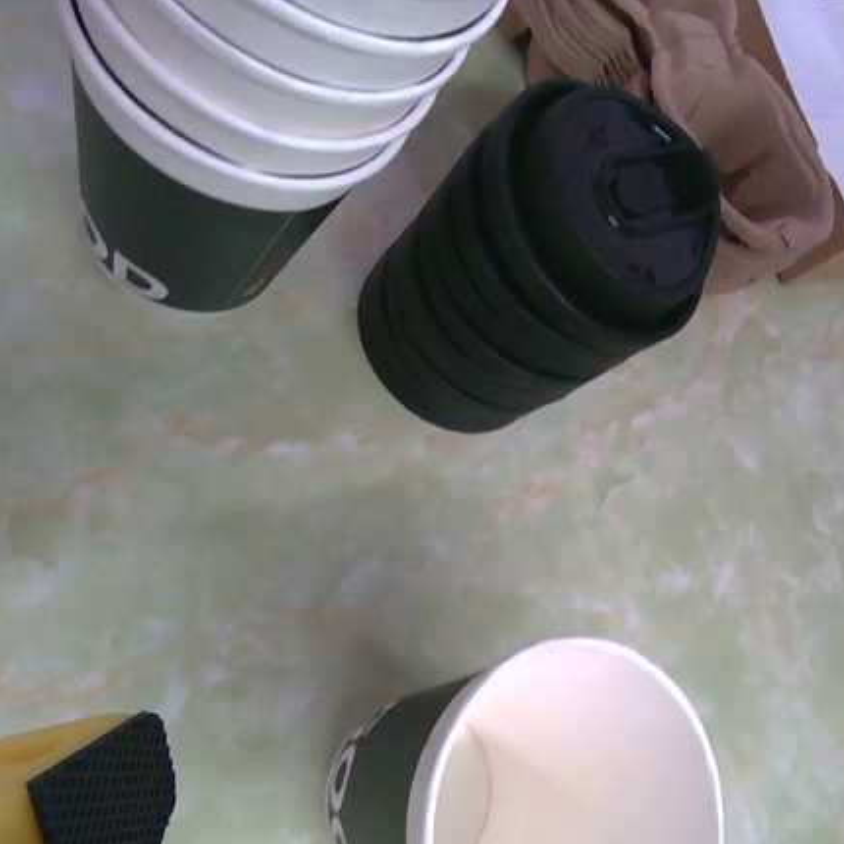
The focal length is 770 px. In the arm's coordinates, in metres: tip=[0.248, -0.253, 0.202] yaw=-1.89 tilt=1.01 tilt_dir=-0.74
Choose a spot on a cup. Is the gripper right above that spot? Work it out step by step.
Cup: pixel (536, 795)
Going straight down, the gripper lands at: (218, 739)
Offset right in the picture ≈ 0.102 m
Offset up in the picture ≈ -0.016 m
Picture right, in the arm's axes = (cos(yaw), sin(yaw)) = (cos(-1.89), sin(-1.89)) = (-0.314, -0.949)
Picture up, in the arm's axes = (-sin(yaw), cos(yaw)) = (0.949, -0.314)
Move = offset right × picture right + offset up × picture up = 0.102 × (-0.314, -0.949) + (-0.016) × (0.949, -0.314) = (-0.047, -0.092) m
Goal = tip + move = (0.248, -0.253) + (-0.047, -0.092) = (0.201, -0.345) m
Distance to move = √((-0.047)² + (-0.092)²) = 0.103 m
Lined up (within 0.02 m)? 0.103 ≥ 0.02, so no
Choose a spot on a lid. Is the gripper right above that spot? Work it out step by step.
Lid: pixel (629, 191)
Going straight down, the gripper lands at: (218, 739)
Offset right in the picture ≈ 0.070 m
Offset up in the picture ≈ 0.156 m
Picture right, in the arm's axes = (cos(yaw), sin(yaw)) = (cos(-1.89), sin(-1.89)) = (-0.314, -0.949)
Picture up, in the arm's axes = (-sin(yaw), cos(yaw)) = (0.949, -0.314)
Move = offset right × picture right + offset up × picture up = 0.070 × (-0.314, -0.949) + 0.156 × (0.949, -0.314) = (0.126, -0.115) m
Goal = tip + move = (0.248, -0.253) + (0.126, -0.115) = (0.374, -0.368) m
Distance to move = √(0.126² + (-0.115)²) = 0.171 m
Lined up (within 0.02 m)? 0.171 ≥ 0.02, so no
